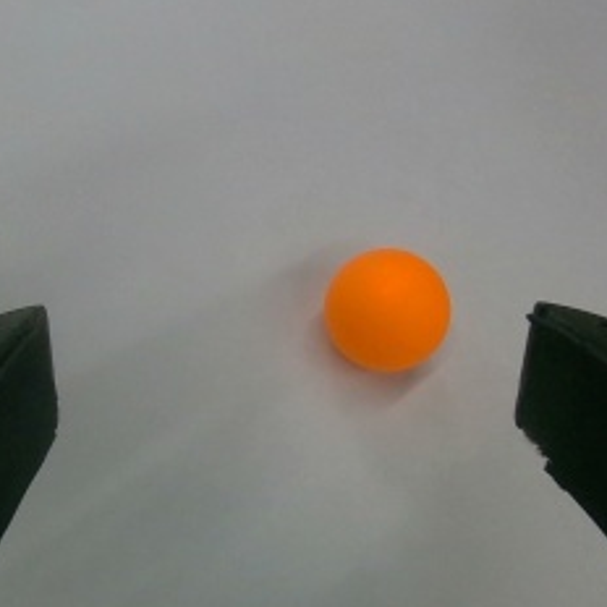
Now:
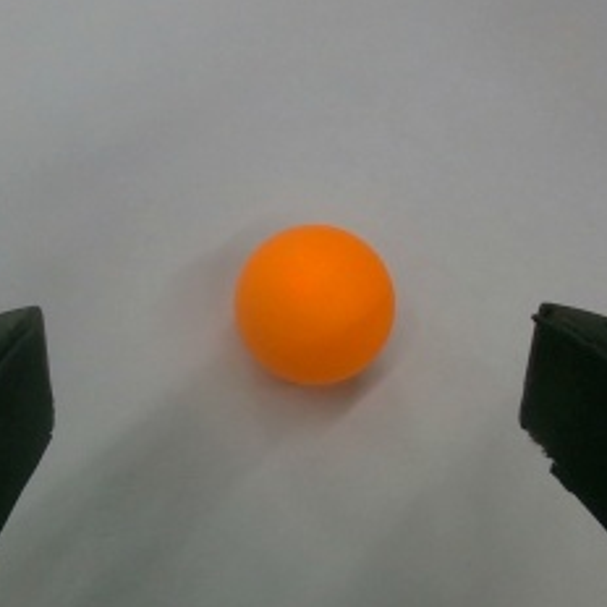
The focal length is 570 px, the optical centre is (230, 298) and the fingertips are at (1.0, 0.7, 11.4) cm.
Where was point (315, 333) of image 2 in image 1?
[389, 332]
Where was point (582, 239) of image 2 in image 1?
[593, 279]
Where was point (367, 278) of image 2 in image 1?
[430, 293]
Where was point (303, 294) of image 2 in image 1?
[382, 302]
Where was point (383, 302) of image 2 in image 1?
[441, 312]
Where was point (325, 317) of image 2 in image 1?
[398, 321]
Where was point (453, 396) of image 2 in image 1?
[483, 394]
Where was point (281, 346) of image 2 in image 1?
[358, 344]
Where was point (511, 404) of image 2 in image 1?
[510, 403]
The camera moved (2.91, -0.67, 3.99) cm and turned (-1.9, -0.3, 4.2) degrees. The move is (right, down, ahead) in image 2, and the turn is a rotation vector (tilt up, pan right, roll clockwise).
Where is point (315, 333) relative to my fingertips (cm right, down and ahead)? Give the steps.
In image 1: (389, 332)
Lens distortion: small
With the camera's turn undone = (389, 332) rotated by (1.9, 0.3, -4.2) degrees = (393, 301)
Disparity in x = 393 - 315 = 78 px
Pixels from centre = 393 - 230 = 163 px
Depth = (focal length · move right - pixels from centre · move ahead) / disparity = (570 · 2.91 - 163 · 3.99) / 78 = (1658.7 - 650.37) / 78 = 1008.33 / 78 = 12.9 cm
Right of the camera = (x - centre x) · depth / focal length = (315 - 230) · 12.9 / 570 = 1.9 cm
Down from the camera = (y - centre y) · depth / focal length = (333 - 298) · 12.9 / 570 = 0.8 cm
Offset = (right, down, depth) - fingertips = (1.9, 0.8, 12.9) - (1.0, 0.7, 11.4) = (0.9, 0.1, 1.5) cm
Between the fingers? maybe
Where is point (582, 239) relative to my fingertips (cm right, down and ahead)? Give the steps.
In image 1: (593, 279)
Lens distortion: small, but there's too little parallax to triangulate reliably
Depth by eye ≈ 19.3 cm
Right of the camera = (x - centre x) · depth / focal length = (582 - 230) · 19.3 / 570 = 11.9 cm
Down from the camera = (y - centre y) · depth / focal length = (239 - 298) · 19.3 / 570 = -2.0 cm
Offset = (right, down, depth) - fingertips = (11.9, -2.0, 19.3) - (1.0, 0.7, 11.4) = (10.9, -2.7, 7.9) cm
Between the fingers? no
